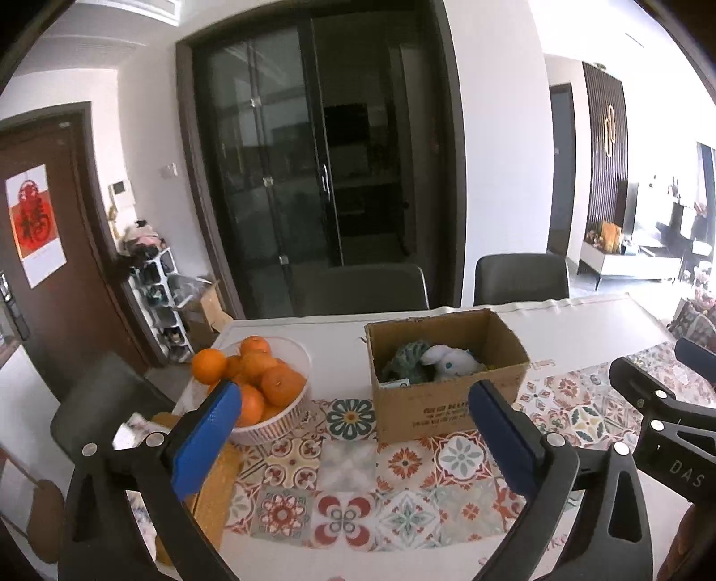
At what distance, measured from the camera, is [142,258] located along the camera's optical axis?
1302 mm

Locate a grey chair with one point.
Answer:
(98,402)

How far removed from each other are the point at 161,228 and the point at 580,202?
12.269 feet

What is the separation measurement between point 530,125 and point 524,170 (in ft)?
0.93

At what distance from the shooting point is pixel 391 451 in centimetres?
40.3

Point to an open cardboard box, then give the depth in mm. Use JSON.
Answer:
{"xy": [447, 402], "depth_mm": 358}

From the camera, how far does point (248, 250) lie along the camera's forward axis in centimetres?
166.7

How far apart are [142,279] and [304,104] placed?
148.8 centimetres

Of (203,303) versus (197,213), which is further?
(203,303)

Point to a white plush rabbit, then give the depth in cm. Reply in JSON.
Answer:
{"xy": [447, 361], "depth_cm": 45.1}

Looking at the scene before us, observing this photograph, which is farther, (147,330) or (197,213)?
(147,330)

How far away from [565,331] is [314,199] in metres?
1.38

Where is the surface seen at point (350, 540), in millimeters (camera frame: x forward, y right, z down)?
(277, -6, 328)

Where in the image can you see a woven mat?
[210, 482]

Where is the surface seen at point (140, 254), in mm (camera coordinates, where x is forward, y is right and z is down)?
(1298, -1318, -303)

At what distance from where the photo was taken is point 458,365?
44.4cm

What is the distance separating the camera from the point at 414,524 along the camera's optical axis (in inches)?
11.37

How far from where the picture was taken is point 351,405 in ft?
1.64

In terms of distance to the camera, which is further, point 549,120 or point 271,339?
point 549,120

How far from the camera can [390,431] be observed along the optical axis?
38.9cm

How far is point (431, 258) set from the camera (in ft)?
5.80
